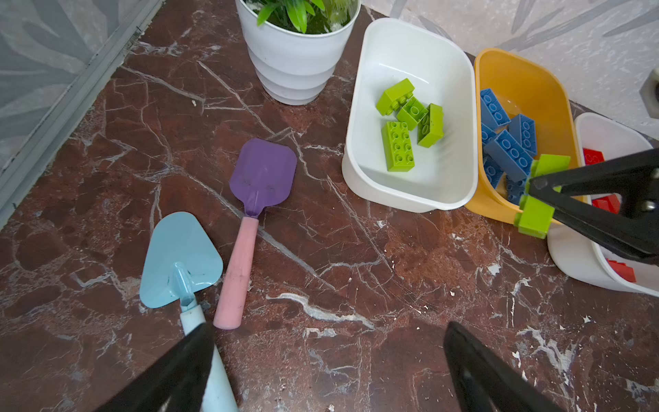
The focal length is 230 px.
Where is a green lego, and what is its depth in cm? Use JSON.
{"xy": [396, 140], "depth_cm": 31.9}
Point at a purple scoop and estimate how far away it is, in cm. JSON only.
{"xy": [262, 178], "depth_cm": 26.1}
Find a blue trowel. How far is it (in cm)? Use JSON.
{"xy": [184, 265], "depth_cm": 21.9}
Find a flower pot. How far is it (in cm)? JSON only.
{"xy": [293, 59], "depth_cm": 23.6}
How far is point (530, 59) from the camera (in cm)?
44.6
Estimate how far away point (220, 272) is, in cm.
22.8
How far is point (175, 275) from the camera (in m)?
0.215
